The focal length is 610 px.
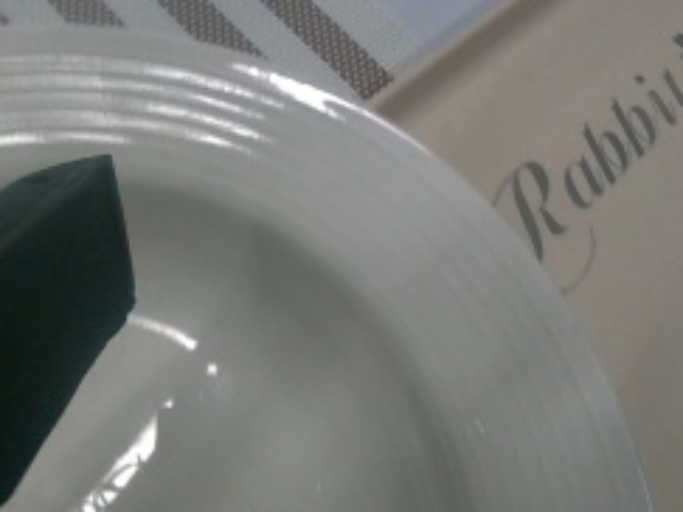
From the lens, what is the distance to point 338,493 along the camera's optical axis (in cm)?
13.0

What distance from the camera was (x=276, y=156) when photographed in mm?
127

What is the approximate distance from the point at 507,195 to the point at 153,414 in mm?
101

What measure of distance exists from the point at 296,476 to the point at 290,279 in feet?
0.136

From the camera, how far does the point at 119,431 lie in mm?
134

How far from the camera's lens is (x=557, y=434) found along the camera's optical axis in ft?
0.364

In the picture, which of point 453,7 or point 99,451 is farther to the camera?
point 453,7

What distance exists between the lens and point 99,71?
0.418 ft

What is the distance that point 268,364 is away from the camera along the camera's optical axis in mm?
137

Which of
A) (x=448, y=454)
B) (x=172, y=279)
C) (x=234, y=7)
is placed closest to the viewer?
(x=448, y=454)

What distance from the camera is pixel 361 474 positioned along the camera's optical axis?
0.129 metres

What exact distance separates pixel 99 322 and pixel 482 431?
0.070m

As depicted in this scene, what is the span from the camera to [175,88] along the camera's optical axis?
5.04 inches

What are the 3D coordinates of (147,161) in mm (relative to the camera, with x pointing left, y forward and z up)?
(40, 129, 19)

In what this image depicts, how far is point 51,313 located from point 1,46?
3.05 inches

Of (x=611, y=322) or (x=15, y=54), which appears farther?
(x=611, y=322)

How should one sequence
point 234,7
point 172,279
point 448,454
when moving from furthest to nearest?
point 234,7, point 172,279, point 448,454

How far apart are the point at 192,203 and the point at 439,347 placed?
59 mm

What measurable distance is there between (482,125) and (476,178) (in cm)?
1.7

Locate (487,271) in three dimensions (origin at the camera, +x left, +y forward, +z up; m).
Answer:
(-0.029, 0.119, -0.003)

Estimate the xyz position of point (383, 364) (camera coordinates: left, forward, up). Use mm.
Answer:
(-9, 124, -22)

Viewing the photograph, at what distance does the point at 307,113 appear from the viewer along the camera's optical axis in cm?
12.7
